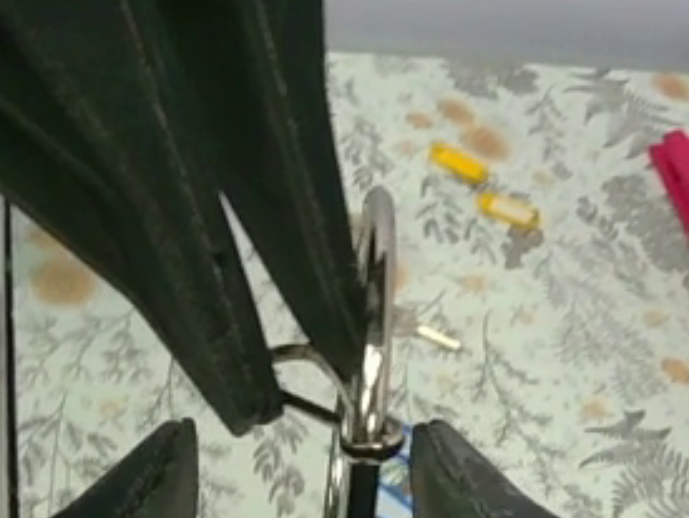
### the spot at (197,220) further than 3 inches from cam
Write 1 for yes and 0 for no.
1

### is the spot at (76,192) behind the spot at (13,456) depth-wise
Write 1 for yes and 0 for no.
0

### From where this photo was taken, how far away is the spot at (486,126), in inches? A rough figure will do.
31

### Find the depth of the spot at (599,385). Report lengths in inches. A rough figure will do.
25

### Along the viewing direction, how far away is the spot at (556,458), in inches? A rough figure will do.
23

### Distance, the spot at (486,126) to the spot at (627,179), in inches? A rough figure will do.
5

